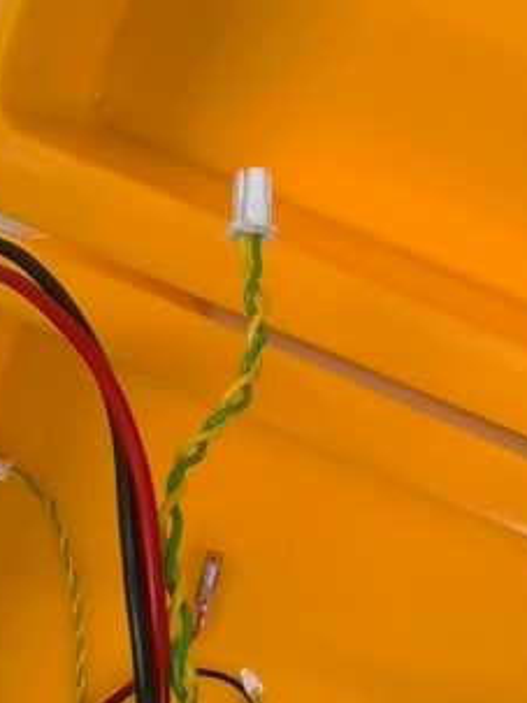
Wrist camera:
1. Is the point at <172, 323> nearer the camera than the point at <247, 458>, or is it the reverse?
It's the point at <172, 323>.
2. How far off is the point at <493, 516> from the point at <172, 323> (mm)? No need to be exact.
Estimated: 73 mm.
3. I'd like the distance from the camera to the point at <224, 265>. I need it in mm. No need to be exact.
173 mm, roughly.
